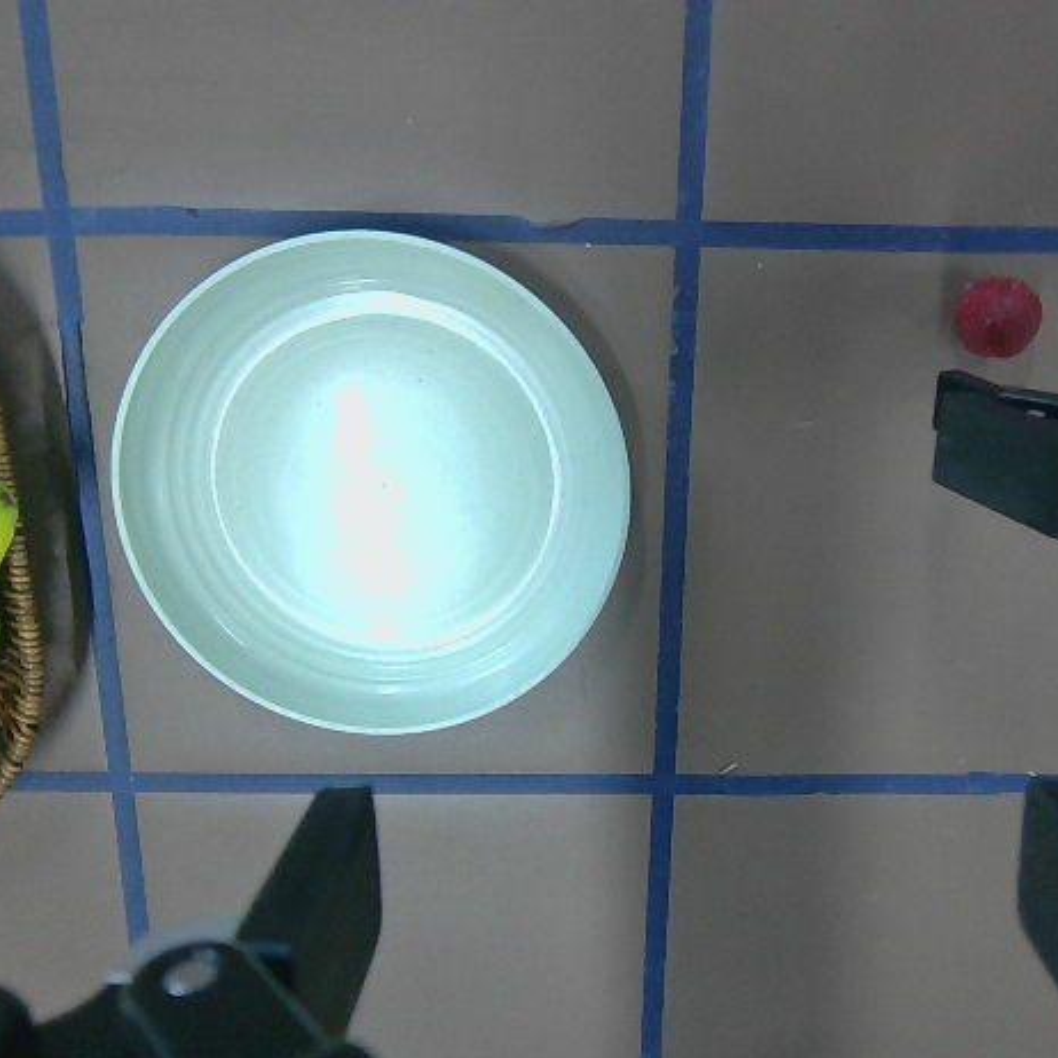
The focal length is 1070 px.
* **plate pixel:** [372, 685]
